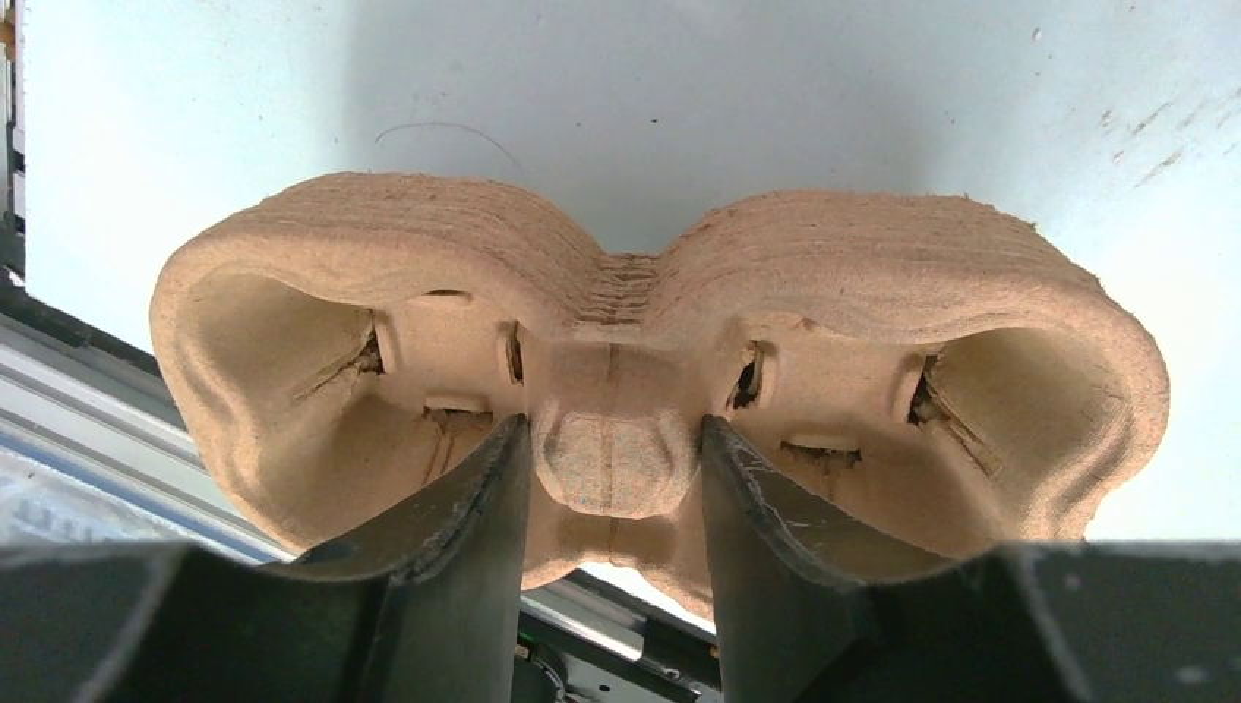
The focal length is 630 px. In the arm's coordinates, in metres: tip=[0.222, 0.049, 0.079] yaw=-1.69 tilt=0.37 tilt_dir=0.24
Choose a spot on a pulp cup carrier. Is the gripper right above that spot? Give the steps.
Pulp cup carrier: at (615, 264)
Going straight down, the gripper lands at: (617, 428)
Error right in the picture ~ -0.002 m
Error up in the picture ~ 0.035 m
Picture right, in the arm's axes = (cos(yaw), sin(yaw)) = (cos(-1.69), sin(-1.69)) = (-0.119, -0.993)
Picture up, in the arm's axes = (-sin(yaw), cos(yaw)) = (0.993, -0.119)
Move = error right * picture right + error up * picture up = -0.002 * (-0.119, -0.993) + 0.035 * (0.993, -0.119) = (0.035, -0.002) m
New position = tip + move = (0.222, 0.049) + (0.035, -0.002) = (0.257, 0.047) m
Distance to move = sqrt(0.035**2 + (-0.002)**2) = 0.035 m
Lined up (within 0.02 m)? 0.035 >= 0.02, so no
